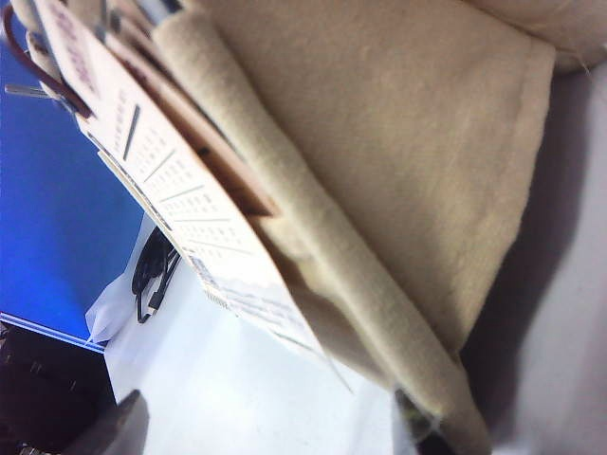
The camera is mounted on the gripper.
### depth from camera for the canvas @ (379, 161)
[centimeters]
about 10.0 cm

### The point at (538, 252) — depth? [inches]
about 4.9 in

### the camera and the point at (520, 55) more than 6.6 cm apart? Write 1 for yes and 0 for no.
1

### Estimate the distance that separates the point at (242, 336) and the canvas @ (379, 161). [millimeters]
about 186 mm

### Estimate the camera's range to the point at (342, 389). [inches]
about 6.5 in

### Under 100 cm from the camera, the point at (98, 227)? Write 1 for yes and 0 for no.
1

